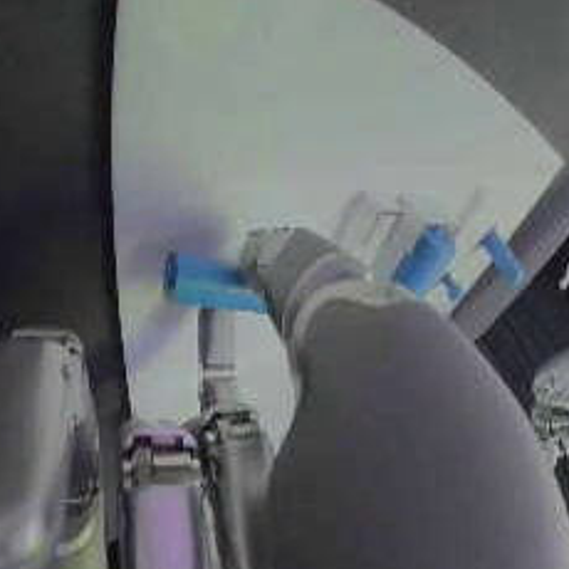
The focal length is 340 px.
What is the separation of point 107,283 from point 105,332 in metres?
0.023

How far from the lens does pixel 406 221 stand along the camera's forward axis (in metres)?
0.169

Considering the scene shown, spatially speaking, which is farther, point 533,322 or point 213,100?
point 533,322

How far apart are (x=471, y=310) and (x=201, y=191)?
0.494 meters

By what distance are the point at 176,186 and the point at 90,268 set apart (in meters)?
0.039

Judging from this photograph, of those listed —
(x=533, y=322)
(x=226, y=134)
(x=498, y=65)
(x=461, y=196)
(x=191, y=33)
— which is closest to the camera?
(x=191, y=33)

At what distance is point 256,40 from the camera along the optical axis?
0.304ft

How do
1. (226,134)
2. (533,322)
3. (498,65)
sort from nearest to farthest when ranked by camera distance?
(226,134), (498,65), (533,322)

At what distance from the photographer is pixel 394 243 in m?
0.179

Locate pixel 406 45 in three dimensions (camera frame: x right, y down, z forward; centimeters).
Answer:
(4.6, -7.7, 11.9)

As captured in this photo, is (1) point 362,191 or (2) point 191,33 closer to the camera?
(2) point 191,33

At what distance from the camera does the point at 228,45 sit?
0.090m

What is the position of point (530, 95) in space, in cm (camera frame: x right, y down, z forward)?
(15.5, -10.8, 17.7)

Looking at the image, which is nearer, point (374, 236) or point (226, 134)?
point (226, 134)

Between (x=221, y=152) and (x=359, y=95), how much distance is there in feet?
0.187

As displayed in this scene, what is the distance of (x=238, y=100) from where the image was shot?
10.2 centimetres

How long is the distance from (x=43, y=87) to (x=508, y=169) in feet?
0.913

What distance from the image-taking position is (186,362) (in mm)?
173

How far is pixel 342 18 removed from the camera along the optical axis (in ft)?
0.331

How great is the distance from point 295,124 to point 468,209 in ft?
0.559

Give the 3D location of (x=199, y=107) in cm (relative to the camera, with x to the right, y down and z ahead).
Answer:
(-2.5, -4.4, 9.7)

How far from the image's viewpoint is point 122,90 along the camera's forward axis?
0.264 feet

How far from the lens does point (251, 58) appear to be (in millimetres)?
95
